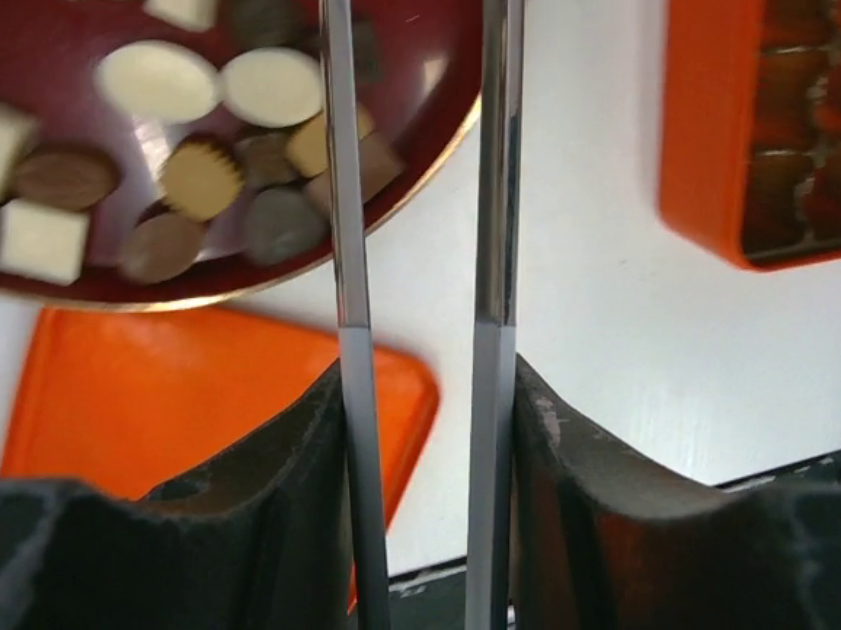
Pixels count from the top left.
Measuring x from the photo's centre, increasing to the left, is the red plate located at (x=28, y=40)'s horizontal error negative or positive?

positive

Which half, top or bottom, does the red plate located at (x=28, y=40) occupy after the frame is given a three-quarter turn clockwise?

bottom

